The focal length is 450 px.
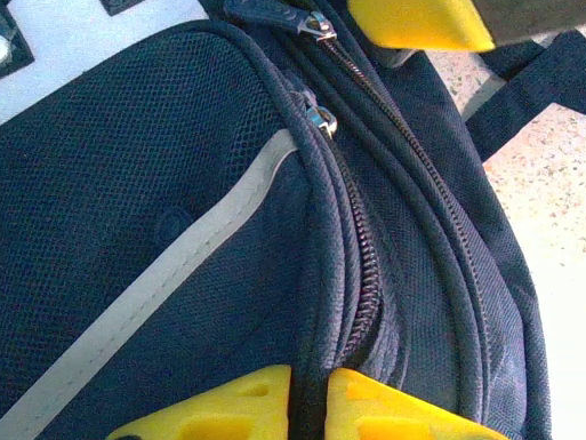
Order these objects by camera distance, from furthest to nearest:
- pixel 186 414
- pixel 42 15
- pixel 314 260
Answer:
pixel 42 15, pixel 314 260, pixel 186 414

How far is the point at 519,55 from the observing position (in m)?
0.256

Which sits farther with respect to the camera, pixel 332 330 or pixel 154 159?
pixel 154 159

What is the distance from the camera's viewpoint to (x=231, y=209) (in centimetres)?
11.9

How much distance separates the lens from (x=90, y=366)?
11.7 centimetres

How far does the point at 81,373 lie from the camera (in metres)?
0.117

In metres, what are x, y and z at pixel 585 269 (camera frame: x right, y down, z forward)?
(0.153, 0.026, 0.227)

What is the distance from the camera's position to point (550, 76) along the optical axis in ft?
0.819

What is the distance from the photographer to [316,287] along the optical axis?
0.304 ft

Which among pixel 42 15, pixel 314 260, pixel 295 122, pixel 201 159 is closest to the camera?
pixel 314 260

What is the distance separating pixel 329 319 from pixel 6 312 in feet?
0.356

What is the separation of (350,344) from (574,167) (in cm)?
21.4

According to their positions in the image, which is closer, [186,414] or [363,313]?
[186,414]

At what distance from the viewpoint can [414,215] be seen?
12.6cm

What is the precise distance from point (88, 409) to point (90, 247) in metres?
0.049

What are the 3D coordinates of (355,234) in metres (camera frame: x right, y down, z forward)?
(0.015, 0.003, 0.102)

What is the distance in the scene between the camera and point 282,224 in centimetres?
11.3

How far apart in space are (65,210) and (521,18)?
0.139 metres

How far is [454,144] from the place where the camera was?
0.187m

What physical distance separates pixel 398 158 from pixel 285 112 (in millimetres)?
36

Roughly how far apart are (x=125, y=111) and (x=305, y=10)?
7.8cm

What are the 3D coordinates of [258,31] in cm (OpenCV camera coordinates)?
(-1.3, -7.0, 16.7)
